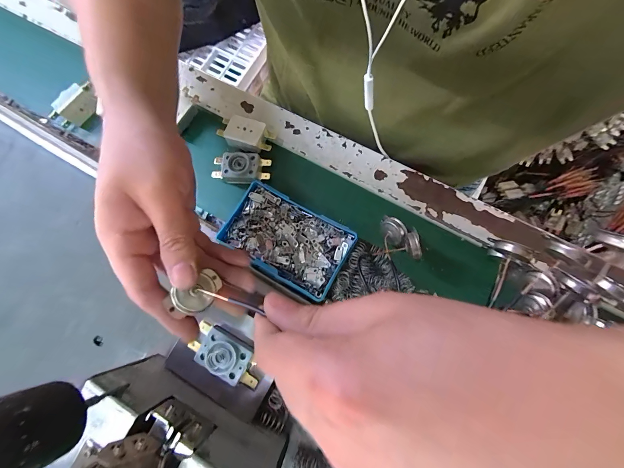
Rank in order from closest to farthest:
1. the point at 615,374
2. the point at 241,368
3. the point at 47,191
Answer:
the point at 615,374
the point at 241,368
the point at 47,191

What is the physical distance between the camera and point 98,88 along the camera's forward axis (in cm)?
19.2

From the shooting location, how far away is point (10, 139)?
0.30m

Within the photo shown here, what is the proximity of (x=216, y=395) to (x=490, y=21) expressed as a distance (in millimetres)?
312

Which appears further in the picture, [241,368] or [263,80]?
[263,80]

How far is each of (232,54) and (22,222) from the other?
1.641 feet

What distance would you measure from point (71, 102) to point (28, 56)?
1.016ft

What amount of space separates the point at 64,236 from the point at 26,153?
0.11 metres

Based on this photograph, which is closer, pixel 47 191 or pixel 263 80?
pixel 47 191

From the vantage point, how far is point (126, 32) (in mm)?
210

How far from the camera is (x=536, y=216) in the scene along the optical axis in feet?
2.53

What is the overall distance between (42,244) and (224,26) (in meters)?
0.51

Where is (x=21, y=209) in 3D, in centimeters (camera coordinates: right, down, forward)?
(-29.3, -2.4, 29.1)

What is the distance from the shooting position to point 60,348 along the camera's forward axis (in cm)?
25.5

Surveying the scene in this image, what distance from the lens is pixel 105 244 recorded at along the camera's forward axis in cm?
16.7

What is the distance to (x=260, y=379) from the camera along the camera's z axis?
0.22m

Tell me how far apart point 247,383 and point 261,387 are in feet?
0.04

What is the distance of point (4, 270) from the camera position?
28.1cm

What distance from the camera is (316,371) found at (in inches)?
3.99

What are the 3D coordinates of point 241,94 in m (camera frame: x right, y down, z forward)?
(-0.080, -0.159, 0.334)

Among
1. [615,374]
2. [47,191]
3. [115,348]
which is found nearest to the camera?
[615,374]

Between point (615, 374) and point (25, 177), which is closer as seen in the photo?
point (615, 374)

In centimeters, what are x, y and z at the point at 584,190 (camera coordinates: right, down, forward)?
(60.0, -9.5, 65.9)
